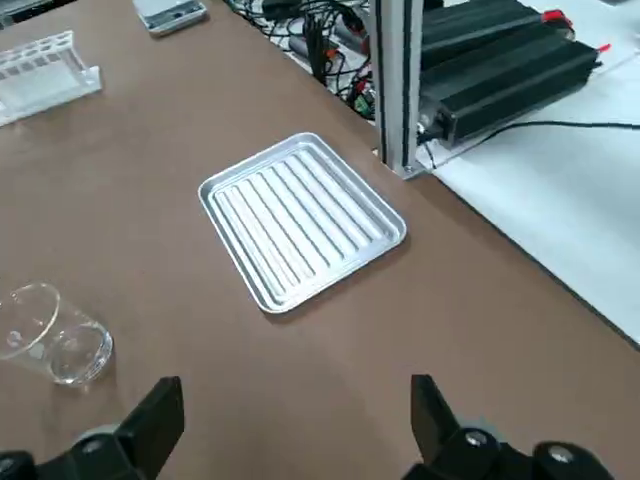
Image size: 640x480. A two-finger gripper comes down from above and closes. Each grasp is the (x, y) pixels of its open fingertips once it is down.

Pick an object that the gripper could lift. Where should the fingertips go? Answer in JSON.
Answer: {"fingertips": [[204, 244], [239, 228]]}

